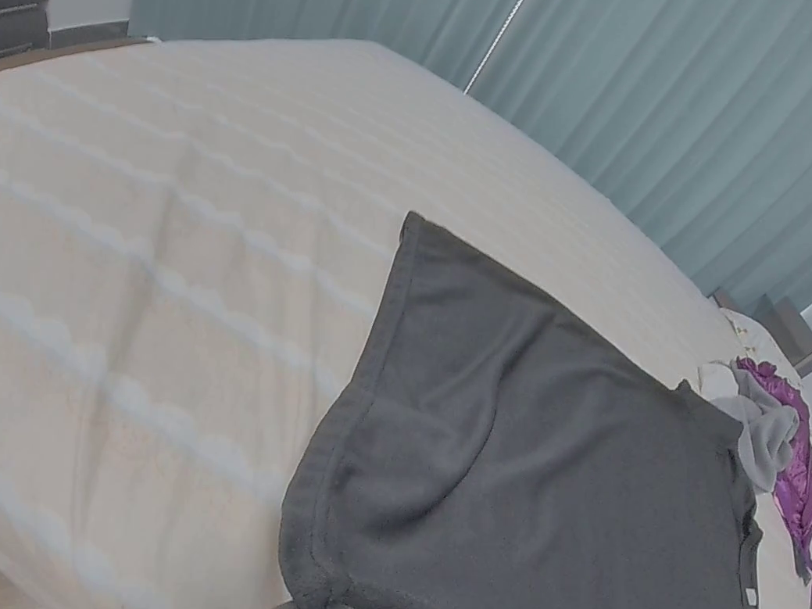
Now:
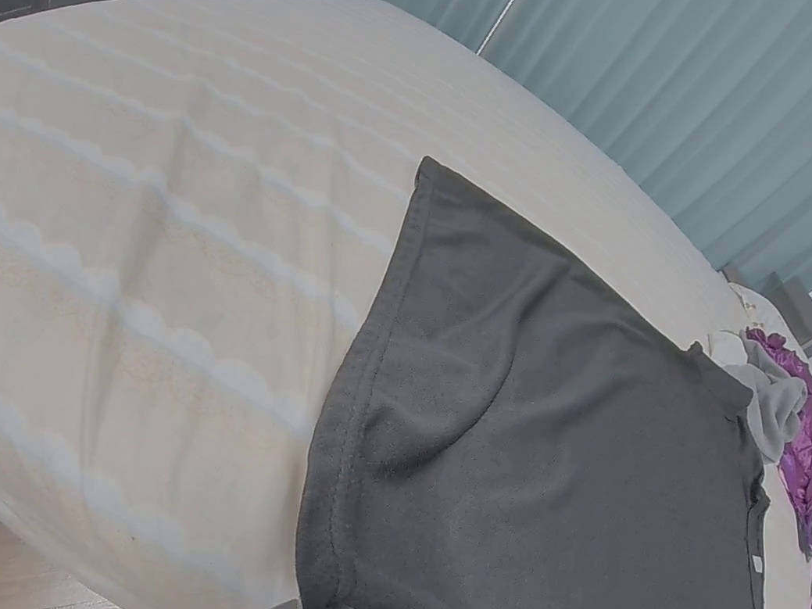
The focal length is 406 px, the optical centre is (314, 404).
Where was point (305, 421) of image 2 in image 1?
[285, 494]
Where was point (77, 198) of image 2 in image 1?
[67, 270]
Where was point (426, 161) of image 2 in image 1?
[411, 216]
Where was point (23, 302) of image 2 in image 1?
[16, 378]
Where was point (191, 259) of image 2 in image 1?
[177, 332]
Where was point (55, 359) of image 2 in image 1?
[47, 436]
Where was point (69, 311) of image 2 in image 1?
[60, 388]
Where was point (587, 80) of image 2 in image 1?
[574, 114]
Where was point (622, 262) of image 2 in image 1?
[609, 302]
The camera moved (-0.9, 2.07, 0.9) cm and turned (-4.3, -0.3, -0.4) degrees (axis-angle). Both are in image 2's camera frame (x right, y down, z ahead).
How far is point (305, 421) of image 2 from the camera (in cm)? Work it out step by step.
Match in image 1: (285, 494)
Lens distortion: small
Corrected for the turn = (285, 494) rotated by (4.3, 0.3, 0.4) degrees = (287, 462)
Shift in y = 462 − 421 = 41 px
Pixels from centre = 462 − 404 = 58 px
Depth = (focal length × move down − pixels from centre × move ahead) ÷ shift = (406 × 2.07 − 58 × 0.9) ÷ 41 = (840.42 − 52.2) ÷ 41 = 788.22 ÷ 41 = 19.2 cm
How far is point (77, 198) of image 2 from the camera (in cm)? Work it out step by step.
Match in image 1: (67, 270)
Lens distortion: too large to triangulate
Estimated depth ≈ 19.2 cm
